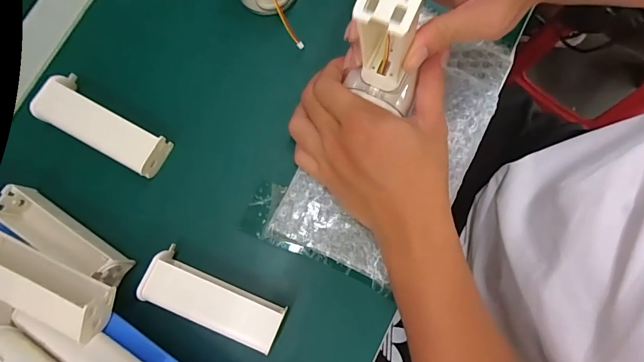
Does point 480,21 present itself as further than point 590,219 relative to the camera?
No

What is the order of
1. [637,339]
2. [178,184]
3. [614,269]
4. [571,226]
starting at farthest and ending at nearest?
[178,184], [571,226], [614,269], [637,339]

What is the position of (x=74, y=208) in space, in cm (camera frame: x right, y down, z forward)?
(-19.7, 2.2, 31.1)

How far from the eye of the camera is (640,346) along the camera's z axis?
0.678 ft

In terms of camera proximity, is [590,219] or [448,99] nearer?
[590,219]

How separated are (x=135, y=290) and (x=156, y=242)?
44mm

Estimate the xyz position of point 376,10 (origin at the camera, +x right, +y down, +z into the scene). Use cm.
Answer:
(2.4, -7.5, 17.3)

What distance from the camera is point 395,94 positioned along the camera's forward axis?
0.876 ft

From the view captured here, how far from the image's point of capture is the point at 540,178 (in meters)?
0.34

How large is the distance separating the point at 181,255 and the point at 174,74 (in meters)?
0.17

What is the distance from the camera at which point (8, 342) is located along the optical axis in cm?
25.5

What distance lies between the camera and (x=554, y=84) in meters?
1.09

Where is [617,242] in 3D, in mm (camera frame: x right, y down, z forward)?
(198, 41, 262)

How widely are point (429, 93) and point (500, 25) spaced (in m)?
0.06

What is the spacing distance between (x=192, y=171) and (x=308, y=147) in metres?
0.12

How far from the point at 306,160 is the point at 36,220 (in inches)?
8.53

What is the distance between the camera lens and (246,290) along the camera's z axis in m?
0.30

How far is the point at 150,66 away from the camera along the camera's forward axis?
0.37 meters

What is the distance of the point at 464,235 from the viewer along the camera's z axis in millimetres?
431

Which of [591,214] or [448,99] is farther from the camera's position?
[448,99]

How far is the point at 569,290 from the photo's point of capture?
274mm

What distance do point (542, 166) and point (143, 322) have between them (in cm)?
35.1

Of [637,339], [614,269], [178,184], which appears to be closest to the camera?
[637,339]
